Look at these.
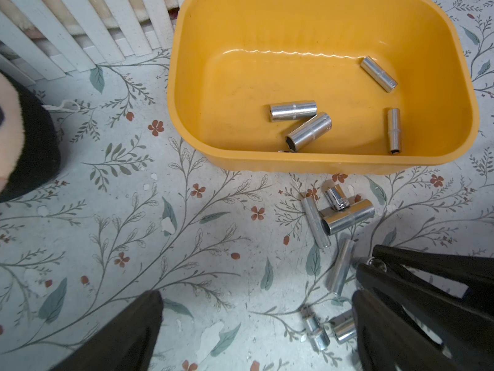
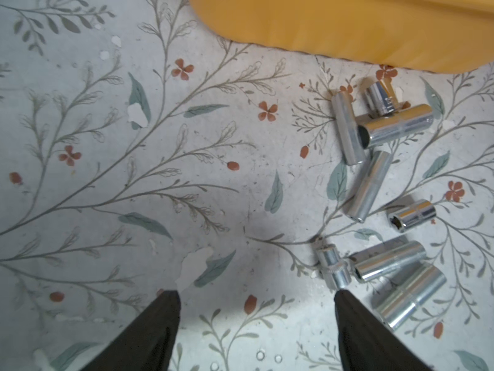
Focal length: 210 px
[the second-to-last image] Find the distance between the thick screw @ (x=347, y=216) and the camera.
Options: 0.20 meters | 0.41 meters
0.20 meters

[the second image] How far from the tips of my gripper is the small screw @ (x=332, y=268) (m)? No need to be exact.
0.06 meters

